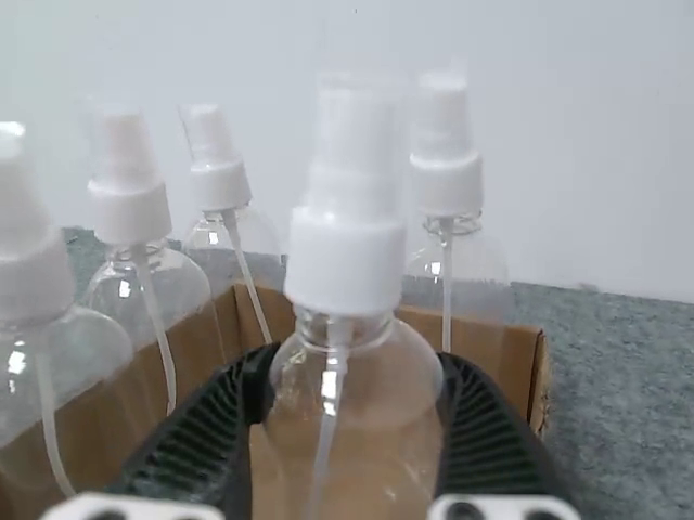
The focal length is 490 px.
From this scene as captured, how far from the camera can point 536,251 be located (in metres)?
0.34

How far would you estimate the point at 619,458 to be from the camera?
0.20 m

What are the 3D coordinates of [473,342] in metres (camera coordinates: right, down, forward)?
(0.050, 0.036, 0.211)

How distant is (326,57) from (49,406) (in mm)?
278

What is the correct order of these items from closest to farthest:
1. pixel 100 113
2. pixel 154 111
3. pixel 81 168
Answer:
pixel 100 113
pixel 154 111
pixel 81 168

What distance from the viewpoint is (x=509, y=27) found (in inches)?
11.48

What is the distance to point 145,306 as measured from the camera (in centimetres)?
16.6

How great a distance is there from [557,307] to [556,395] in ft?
0.29

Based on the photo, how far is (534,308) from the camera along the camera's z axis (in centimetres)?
31.3

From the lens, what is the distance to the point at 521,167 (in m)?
0.32

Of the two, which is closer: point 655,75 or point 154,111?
point 655,75

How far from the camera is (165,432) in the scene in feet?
0.30

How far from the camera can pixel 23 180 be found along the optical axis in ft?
0.34

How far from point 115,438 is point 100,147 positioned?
94 millimetres

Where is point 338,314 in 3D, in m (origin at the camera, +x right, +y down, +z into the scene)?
(-0.004, 0.011, 0.100)

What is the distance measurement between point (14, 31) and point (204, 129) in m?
0.37

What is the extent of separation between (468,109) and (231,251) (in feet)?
0.63

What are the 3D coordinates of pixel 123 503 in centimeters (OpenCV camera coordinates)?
(-3.5, 3.7, 7.4)

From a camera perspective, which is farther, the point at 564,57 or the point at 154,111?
the point at 154,111

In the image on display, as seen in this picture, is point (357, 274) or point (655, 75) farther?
point (655, 75)

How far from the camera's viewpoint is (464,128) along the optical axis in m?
0.14

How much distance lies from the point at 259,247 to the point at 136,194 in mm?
76

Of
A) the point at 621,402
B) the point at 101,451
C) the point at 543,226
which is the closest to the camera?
the point at 101,451
